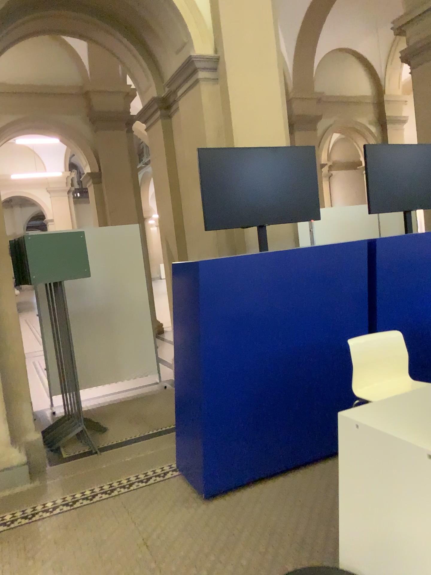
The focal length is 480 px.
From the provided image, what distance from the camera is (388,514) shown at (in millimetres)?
1493

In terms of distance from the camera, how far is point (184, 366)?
3.04 metres

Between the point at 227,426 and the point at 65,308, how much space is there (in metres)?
2.14

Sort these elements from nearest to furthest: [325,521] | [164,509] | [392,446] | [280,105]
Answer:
[392,446] < [325,521] < [164,509] < [280,105]

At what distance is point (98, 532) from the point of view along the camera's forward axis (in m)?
2.70

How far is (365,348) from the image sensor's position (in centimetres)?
242

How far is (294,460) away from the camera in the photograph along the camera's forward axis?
10.4 feet

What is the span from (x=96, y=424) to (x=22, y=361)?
1.03 meters

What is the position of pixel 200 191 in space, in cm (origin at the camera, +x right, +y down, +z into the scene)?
(-11, -64, 322)

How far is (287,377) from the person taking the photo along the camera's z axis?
123 inches

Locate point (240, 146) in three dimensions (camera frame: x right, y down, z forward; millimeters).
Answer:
(215, -1260, 4305)

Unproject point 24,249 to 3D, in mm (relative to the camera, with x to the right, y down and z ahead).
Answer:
(-1615, -307, 4023)

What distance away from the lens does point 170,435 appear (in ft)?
13.3

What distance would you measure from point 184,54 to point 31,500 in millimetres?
3779

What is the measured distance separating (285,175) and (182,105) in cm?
166

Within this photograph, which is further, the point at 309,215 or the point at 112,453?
the point at 112,453

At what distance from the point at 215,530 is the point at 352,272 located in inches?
73.9

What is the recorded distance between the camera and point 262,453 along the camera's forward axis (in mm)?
3076

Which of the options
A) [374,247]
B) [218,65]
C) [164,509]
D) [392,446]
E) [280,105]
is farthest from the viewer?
[280,105]

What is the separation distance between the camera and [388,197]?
151 inches

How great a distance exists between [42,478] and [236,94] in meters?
3.49

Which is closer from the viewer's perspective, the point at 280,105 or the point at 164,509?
the point at 164,509

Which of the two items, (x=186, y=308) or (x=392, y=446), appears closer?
(x=392, y=446)
